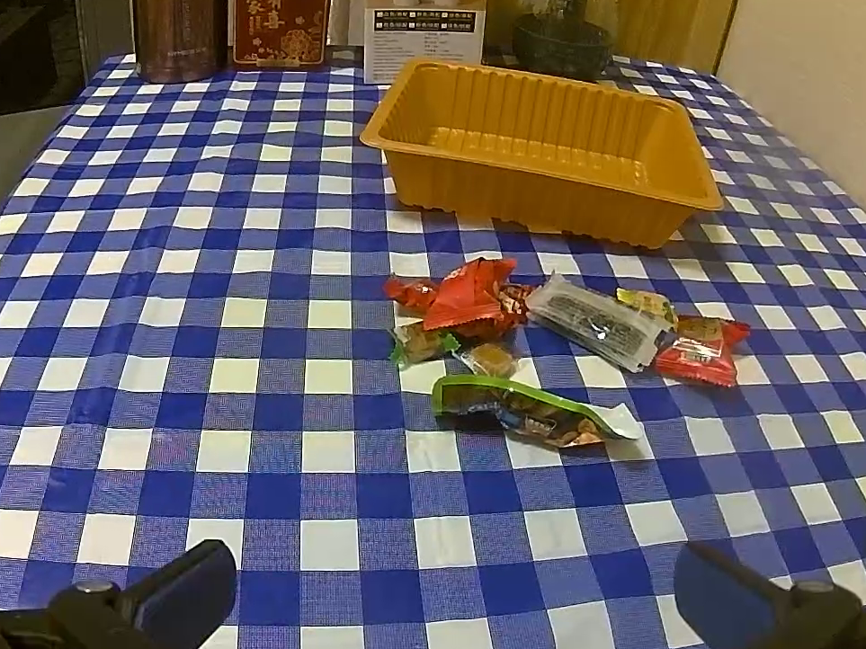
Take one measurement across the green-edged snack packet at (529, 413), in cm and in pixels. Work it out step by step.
True size ~ 11.2 cm
Endpoints: (432, 392), (639, 437)
Apparent size = sqrt((639 - 432)**2 + (437 - 392)**2) = 212 px
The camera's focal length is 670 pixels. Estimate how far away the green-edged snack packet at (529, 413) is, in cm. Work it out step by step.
Distance = focal length * true size / apparent size = 670 * 11.2 / 212 = 35.4 cm
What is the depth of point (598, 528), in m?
0.330
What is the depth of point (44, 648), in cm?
7.6
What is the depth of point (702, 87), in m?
0.832
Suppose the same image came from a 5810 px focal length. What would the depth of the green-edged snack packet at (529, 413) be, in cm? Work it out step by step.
Distance = focal length * true size / apparent size = 5810 * 11.2 / 212 = 306.9 cm
